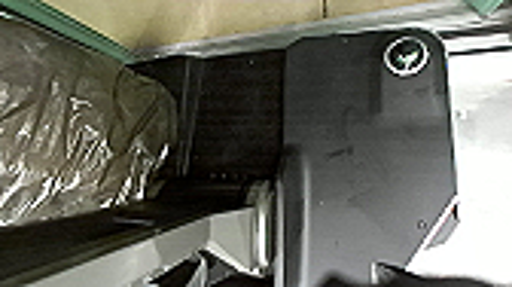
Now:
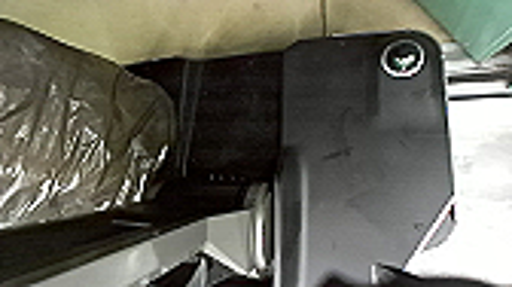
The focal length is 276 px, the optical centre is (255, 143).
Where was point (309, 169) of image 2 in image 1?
[311, 168]
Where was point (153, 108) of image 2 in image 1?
[155, 106]
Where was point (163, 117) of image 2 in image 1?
[164, 115]
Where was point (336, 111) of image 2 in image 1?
[339, 109]
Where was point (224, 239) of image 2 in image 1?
[226, 237]
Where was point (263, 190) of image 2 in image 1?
[266, 187]
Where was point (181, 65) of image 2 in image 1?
[183, 62]
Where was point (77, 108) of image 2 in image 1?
[80, 106]
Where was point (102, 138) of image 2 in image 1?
[104, 136]
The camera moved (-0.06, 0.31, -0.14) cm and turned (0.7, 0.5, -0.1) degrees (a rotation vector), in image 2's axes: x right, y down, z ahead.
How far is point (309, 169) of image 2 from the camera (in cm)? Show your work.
In image 1: (311, 168)
Lens distortion: small
With the camera's turn undone = (311, 168) rotated by (-0.7, -0.5, 0.1) degrees = (309, 171)
Disparity in y = 171 − 169 = 2 px, too small to triangulate
Estimated depth ≈ 41.2 cm
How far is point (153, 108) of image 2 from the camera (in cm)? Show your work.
In image 1: (155, 106)
Lens distortion: small
With the camera's turn undone = (155, 106) rotated by (-0.7, -0.5, 0.1) degrees = (152, 109)
Disparity in x = 152 − 153 = -1 px, too small to triangulate
Estimated depth ≈ 43.2 cm
